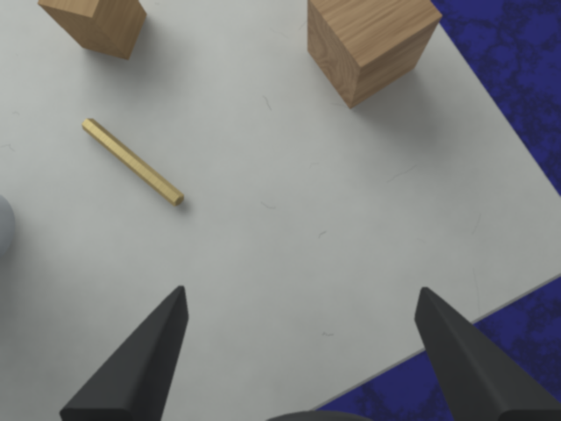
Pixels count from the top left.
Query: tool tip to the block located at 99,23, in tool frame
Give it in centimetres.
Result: 10.5 cm to the left, then 10.3 cm up, then 10.0 cm forward
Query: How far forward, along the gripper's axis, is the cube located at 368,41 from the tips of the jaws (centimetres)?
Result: 6.8 cm
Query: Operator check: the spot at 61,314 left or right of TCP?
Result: Left
